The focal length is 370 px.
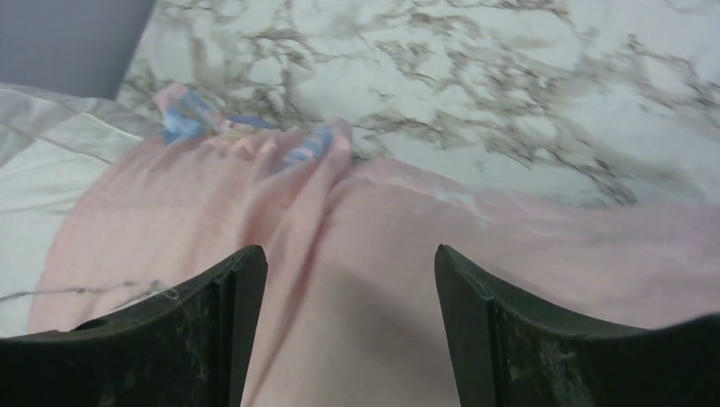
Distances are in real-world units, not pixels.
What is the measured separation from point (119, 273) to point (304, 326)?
118 mm

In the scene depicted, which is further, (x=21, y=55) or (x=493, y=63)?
(x=21, y=55)

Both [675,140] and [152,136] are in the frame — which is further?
[675,140]

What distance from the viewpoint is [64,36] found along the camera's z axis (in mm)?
555

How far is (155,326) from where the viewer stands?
0.071 meters

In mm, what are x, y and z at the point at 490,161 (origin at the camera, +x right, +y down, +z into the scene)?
(132, -45, 378)

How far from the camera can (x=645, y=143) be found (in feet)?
1.080

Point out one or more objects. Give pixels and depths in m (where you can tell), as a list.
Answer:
- marble desk (509, 85): 0.378 m
- white pillow (34, 170): 0.248 m
- purple wall (68, 34): 0.557 m
- pink pillowcase (543, 246)

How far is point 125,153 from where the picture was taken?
252mm

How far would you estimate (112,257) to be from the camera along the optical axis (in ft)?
0.716

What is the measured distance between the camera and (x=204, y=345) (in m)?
0.092

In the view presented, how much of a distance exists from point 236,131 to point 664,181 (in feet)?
1.203

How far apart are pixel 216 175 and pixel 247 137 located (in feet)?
0.144

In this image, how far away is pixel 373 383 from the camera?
0.582ft

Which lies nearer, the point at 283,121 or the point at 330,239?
the point at 330,239

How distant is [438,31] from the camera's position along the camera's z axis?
1.348 ft

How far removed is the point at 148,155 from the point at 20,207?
88 mm

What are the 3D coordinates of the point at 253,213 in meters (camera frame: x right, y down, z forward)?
(-0.063, 0.005, 0.215)
